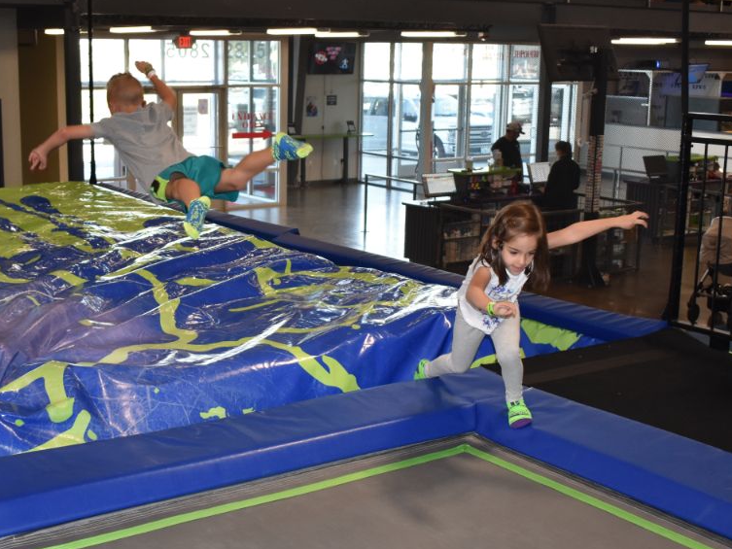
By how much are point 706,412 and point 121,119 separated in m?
3.05

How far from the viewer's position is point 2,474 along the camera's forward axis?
9.17 ft

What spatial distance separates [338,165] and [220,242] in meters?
11.5

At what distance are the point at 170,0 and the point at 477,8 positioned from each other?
11.5 feet

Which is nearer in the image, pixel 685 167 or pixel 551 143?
pixel 685 167

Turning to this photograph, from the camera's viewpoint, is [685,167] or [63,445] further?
[685,167]

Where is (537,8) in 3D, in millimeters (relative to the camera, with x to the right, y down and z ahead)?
(1853, -2899, 11692)

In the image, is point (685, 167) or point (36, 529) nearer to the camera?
point (36, 529)

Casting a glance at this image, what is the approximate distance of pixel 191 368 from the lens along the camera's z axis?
3.64 m

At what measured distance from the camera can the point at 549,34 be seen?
8614 millimetres

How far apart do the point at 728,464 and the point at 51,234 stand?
12.9ft

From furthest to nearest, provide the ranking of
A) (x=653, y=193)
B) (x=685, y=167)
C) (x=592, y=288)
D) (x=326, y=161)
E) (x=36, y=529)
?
(x=326, y=161) → (x=653, y=193) → (x=592, y=288) → (x=685, y=167) → (x=36, y=529)

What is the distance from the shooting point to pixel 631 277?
10257mm

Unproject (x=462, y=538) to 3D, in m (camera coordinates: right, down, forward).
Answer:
(0.25, 0.68, 2.72)

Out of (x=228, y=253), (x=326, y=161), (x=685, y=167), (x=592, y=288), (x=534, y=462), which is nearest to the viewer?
(x=534, y=462)

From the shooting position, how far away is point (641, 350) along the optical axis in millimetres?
4212

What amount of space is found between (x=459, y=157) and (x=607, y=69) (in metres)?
7.59

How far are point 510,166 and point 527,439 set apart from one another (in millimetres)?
8229

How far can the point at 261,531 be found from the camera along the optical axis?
8.94 ft

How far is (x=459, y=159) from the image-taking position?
16.2m

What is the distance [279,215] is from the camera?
43.5 feet

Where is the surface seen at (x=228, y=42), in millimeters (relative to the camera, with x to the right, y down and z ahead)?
(-1756, -2975, 13436)

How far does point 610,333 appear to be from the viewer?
4.42 metres
